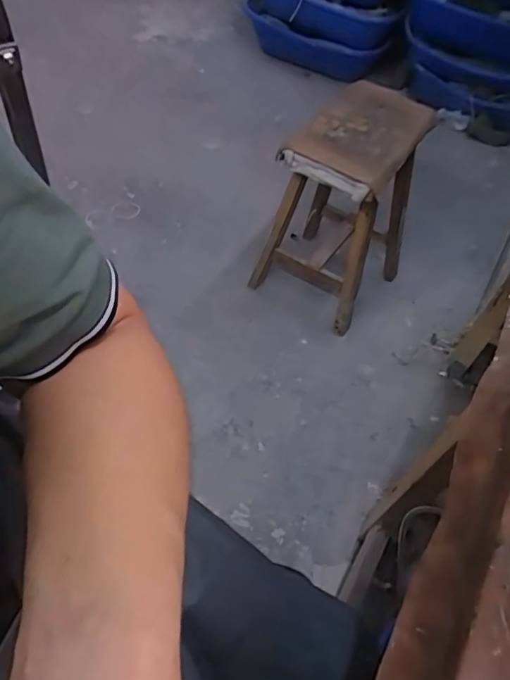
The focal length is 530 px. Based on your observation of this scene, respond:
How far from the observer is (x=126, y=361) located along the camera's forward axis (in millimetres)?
287

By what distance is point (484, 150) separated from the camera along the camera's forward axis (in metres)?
1.83

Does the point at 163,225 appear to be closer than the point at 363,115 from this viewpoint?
No

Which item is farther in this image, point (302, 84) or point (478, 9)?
point (302, 84)

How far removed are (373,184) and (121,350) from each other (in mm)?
847

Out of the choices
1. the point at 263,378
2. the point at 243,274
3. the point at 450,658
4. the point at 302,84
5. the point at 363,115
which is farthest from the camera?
the point at 302,84

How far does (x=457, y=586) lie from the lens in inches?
14.25

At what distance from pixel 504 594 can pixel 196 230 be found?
1.34m

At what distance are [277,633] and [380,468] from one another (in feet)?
2.27

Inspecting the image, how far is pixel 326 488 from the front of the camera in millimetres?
1079

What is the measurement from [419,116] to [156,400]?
102.7cm

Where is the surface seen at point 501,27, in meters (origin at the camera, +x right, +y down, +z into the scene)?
(0.714, -0.906, 1.543)

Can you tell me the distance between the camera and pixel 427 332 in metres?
1.33

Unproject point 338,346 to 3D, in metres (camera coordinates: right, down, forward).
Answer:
(0.207, 0.017, 1.322)

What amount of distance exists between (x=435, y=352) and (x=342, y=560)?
577mm

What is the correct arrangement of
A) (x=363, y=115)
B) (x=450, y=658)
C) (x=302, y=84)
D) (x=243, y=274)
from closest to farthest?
(x=450, y=658)
(x=363, y=115)
(x=243, y=274)
(x=302, y=84)

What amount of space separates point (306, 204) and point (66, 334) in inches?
50.66

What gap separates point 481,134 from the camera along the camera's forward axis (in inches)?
71.89

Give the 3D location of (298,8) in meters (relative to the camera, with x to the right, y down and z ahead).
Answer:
(0.160, -1.224, 1.962)

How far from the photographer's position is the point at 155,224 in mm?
1529

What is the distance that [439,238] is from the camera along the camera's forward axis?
161.4 centimetres

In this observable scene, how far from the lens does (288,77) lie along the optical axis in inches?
88.20

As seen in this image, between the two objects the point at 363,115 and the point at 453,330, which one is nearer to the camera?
the point at 363,115
